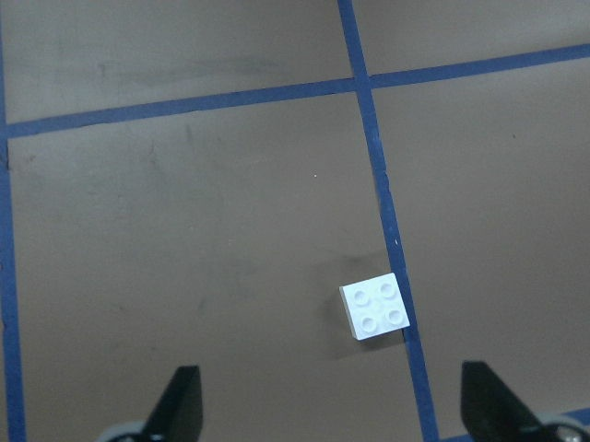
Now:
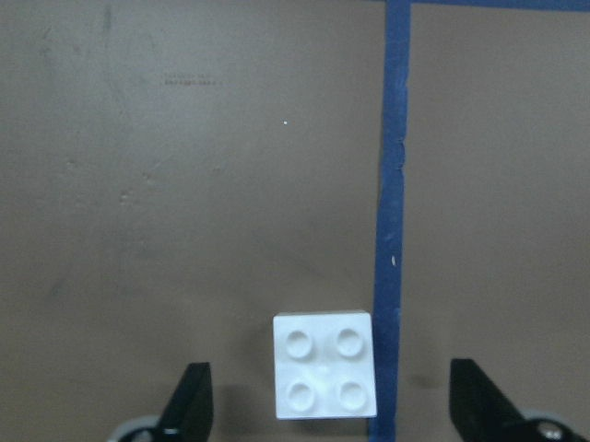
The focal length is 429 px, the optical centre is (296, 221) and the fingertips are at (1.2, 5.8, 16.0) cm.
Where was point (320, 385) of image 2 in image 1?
[377, 316]
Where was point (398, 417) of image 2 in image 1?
[419, 327]
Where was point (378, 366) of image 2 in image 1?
[403, 300]
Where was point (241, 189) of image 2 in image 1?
[299, 220]
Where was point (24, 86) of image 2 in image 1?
[146, 185]
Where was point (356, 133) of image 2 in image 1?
[357, 173]
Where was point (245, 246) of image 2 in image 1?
[309, 253]
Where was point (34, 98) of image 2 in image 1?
[155, 191]
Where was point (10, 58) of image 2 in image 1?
[132, 170]
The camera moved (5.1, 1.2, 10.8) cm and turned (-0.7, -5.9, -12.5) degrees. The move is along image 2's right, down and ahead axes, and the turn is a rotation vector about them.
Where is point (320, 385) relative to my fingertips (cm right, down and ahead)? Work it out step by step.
Match in image 1: (377, 316)
Lens distortion: small
Corrected for the turn = (377, 316) rotated by (0.7, 5.9, 12.5) degrees = (401, 333)
Parallax in x = 401 - 320 = 81 px
Pixels from centre = 401 - 296 = 105 px
Depth = (focal length * move right - pixels from centre * move ahead) / parallax = (429 * 5.1 - 105 * 10.8) / 81 = (2187.9 - 1134) / 81 = 1053.9 / 81 = 13.0 cm
Right of the camera = (x - centre x) * depth / focal length = (320 - 296) * 13.0 / 429 = 0.7 cm
Down from the camera = (y - centre y) * depth / focal length = (385 - 221) * 13.0 / 429 = 5.0 cm
Offset = (right, down, depth) - fingertips = (0.7, 5.0, 13.0) - (1.2, 5.8, 16.0) = (-0.5, -0.8, -3.0) cm
Would closing now pinch that exact spot? maybe
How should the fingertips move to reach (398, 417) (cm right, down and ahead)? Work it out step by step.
Match in image 1: (419, 327)
Lens distortion: small
Corrected for the turn = (419, 327) rotated by (0.7, 5.9, 12.5) degrees = (441, 355)
Parallax in y = 355 - 417 = -62 px
Pixels from centre = 355 - 221 = 134 px
Depth = (focal length * move down - pixels from centre * move ahead) / parallax = (429 * 1.2 - 134 * 10.8) / (-62) = (514.8 - 1447.2) / (-62) = -932.4 / (-62) = 15.0 cm
Right of the camera = (x - centre x) * depth / focal length = (398 - 296) * 15.0 / 429 = 3.6 cm
Down from the camera = (y - centre y) * depth / focal length = (417 - 221) * 15.0 / 429 = 6.9 cm
Offset = (right, down, depth) - fingertips = (3.6, 6.9, 15.0) - (1.2, 5.8, 16.0) = (2.4, 1.1, -1.0) cm
Would closing now pinch that exact spot? maybe
